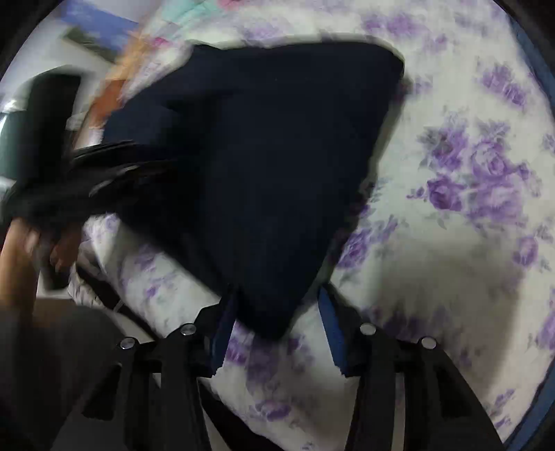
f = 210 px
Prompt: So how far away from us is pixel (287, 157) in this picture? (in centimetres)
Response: ~12 centimetres

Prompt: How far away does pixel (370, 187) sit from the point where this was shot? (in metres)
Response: ~0.10 metres

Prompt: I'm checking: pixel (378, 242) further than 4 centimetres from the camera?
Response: Yes

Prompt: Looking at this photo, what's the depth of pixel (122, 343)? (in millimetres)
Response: ~60 millimetres

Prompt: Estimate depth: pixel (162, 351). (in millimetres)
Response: ~61 millimetres

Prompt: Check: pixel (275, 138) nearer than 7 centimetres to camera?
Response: No

